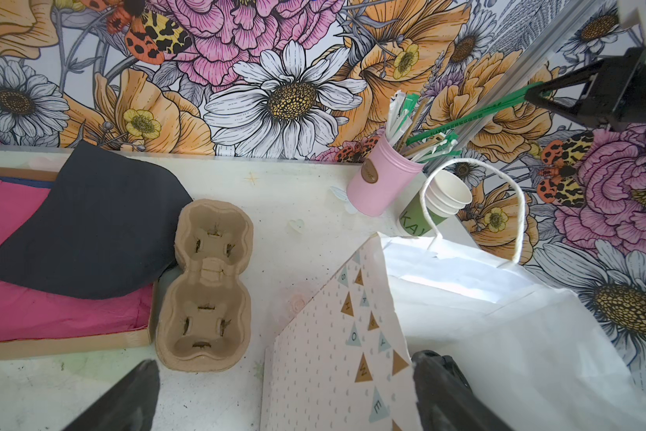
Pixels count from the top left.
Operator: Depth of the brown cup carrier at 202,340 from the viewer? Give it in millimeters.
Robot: The camera sees the brown cup carrier at 202,340 at a depth of 329mm.
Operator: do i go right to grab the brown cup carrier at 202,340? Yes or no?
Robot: No.
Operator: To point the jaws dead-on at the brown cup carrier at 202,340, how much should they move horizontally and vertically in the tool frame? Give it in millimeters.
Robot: In the gripper's own frame, pointing the fingers straight at the brown cup carrier at 202,340 calls for a shift of 104mm left and 180mm down.
